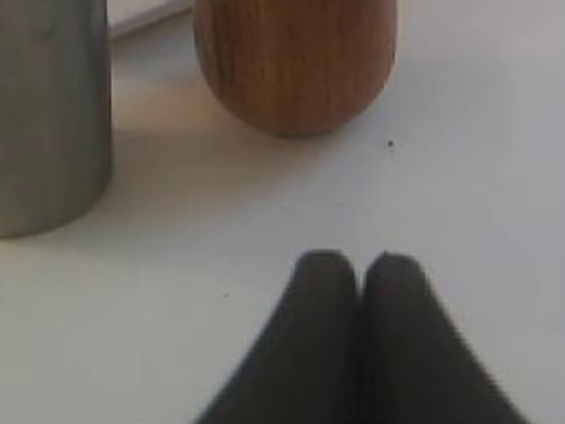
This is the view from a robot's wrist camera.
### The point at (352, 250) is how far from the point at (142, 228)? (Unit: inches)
2.8 inches.

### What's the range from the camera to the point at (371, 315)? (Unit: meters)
0.103 meters.

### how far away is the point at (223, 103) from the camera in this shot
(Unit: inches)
15.1 inches.

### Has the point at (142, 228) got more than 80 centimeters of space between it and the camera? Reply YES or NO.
NO.

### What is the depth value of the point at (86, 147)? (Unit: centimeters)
35.4 centimeters.

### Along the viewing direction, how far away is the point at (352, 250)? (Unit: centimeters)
35.3 centimeters.

